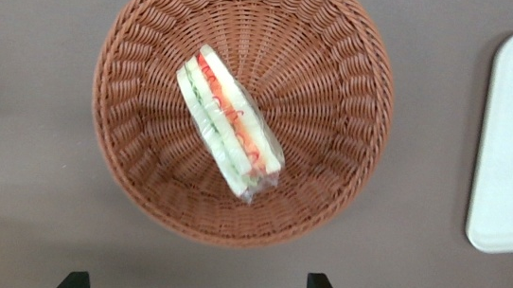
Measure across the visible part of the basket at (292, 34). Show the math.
True size ≈ 28.5 cm
Edge pixels: (94, 98), (392, 98)
Size in the image = 392 - 94 = 298 px
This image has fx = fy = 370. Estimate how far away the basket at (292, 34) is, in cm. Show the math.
Distance from the camera = focal length · true size / size in the image = 370 · 28.5 / 298 = 35.4 cm
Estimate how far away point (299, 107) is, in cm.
39.5
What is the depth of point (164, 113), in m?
0.396
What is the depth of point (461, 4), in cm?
37.3
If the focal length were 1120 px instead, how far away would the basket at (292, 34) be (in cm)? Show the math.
Distance from the camera = focal length · true size / size in the image = 1120 · 28.5 / 298 = 107.1 cm
